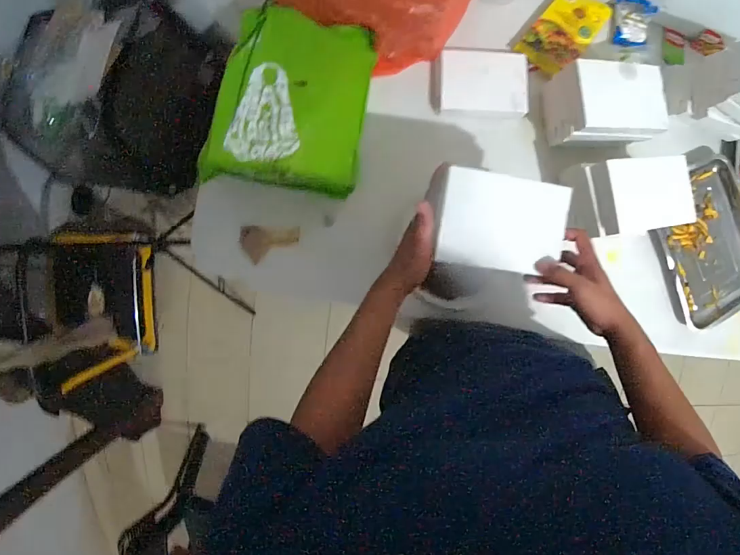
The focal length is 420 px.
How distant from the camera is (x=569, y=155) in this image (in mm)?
692

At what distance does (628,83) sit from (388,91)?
1.474ft

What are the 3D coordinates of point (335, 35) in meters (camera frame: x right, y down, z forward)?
(-0.085, -0.410, 0.637)

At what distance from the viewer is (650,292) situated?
0.683m

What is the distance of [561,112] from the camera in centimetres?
63.2

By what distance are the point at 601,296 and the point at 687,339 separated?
0.419m

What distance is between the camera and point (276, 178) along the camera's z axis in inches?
25.94

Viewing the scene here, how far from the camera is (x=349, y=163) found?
68.0 centimetres

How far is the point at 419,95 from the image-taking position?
72.8 cm

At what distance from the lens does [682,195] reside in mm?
558

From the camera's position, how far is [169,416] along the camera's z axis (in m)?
1.681

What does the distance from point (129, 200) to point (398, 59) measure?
3.528ft

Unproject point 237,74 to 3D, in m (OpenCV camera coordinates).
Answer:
(-0.241, -0.322, 0.611)

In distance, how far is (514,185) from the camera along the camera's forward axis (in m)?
0.490

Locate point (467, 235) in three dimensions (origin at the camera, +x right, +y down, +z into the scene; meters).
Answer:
(0.120, -0.052, 0.504)
